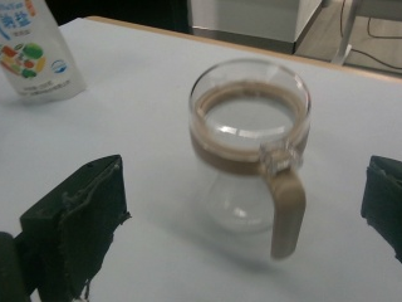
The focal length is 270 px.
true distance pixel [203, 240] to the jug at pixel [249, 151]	10 cm.
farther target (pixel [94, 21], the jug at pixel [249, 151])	Pixel [94, 21].
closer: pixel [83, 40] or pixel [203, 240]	Pixel [203, 240].
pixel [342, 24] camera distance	193 cm.
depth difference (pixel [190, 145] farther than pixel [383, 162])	22 cm.
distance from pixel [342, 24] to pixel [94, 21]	198 cm.
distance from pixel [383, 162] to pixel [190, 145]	23 cm.
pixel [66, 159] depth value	30 cm.
